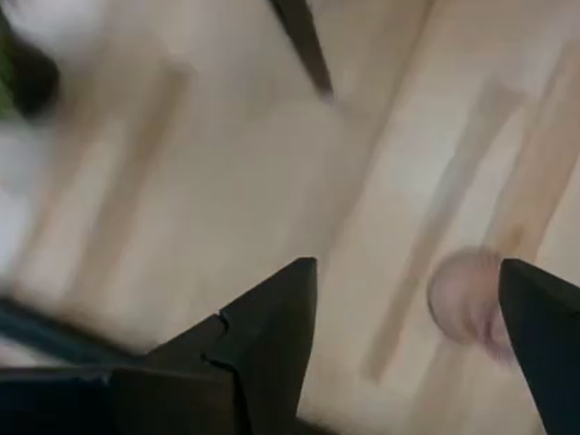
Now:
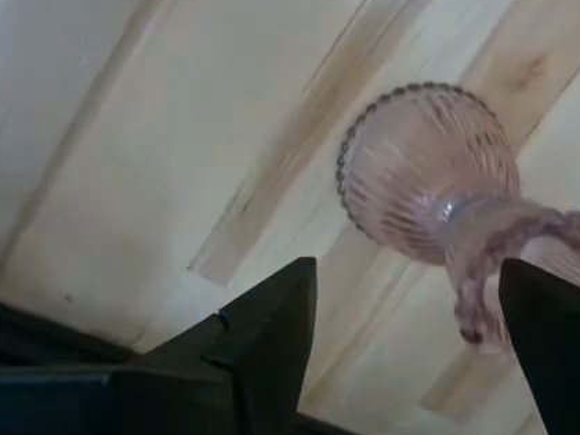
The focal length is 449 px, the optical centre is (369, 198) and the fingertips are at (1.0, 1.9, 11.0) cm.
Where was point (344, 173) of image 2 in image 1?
[433, 306]
